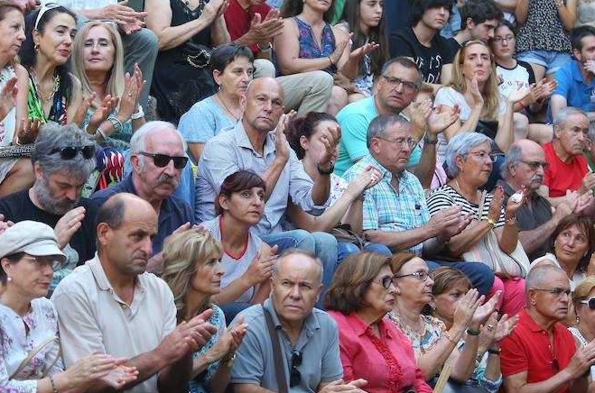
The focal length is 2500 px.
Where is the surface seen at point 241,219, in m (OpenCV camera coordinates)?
(-0.28, 0.12, 12.61)

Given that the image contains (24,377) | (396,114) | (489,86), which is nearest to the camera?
(24,377)

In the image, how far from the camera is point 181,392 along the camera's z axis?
10747mm

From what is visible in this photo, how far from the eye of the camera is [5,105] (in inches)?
477

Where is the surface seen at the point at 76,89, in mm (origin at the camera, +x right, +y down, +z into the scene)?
(-1238, -599, 14014)

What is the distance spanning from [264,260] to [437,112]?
595 cm

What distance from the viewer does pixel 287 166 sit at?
1432 centimetres

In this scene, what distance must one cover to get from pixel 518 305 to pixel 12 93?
4383 mm

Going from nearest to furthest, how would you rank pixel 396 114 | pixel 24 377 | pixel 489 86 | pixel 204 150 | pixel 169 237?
pixel 24 377
pixel 169 237
pixel 204 150
pixel 396 114
pixel 489 86

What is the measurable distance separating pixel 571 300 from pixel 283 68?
4.20m

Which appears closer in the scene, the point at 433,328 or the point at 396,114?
the point at 433,328

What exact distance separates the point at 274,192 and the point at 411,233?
1.36 meters

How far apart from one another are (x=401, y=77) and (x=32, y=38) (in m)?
3.43

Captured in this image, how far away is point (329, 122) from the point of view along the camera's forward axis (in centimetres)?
1510

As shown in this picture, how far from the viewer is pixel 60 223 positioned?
36.0ft

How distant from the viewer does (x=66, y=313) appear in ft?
33.4

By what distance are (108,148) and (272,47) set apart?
4821 millimetres

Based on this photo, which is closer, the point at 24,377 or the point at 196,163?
the point at 24,377

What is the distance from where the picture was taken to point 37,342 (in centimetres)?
982

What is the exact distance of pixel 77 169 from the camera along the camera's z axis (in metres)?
11.5

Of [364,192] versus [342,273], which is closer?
[342,273]

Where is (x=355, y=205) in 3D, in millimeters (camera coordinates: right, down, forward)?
(339, 56, 14693)

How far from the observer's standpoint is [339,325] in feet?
40.2
